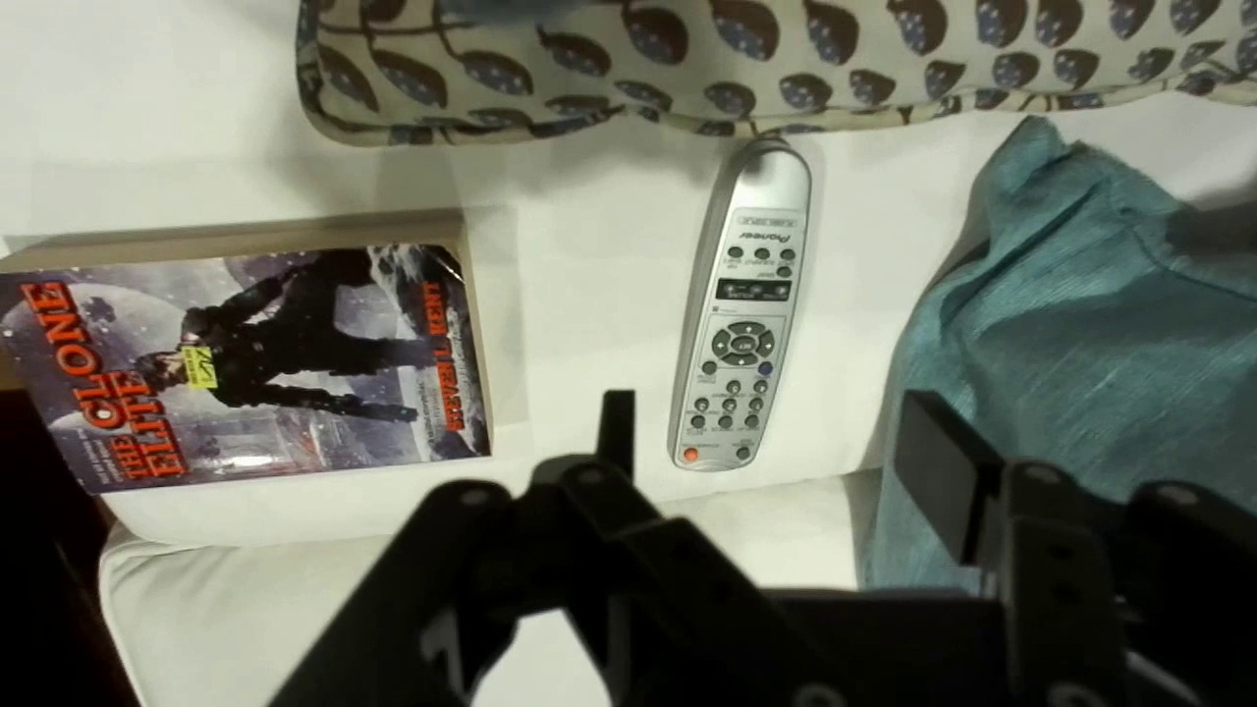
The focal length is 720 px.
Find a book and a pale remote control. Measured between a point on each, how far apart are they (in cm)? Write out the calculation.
Book: at (250, 352), depth ≈ 28.7 cm
Pale remote control: at (748, 263), depth ≈ 31.7 cm
Gap across the image ≈ 20.7 cm
Depth gap = 31.7 − 28.7 = 3.0 cm
Straight-line distance = √(gap across the image² + depth gap²) = √(20.7² + 3.0²) = 20.9 cm
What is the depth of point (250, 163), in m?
0.283
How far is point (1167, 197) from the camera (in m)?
0.340
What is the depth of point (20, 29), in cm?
25.5
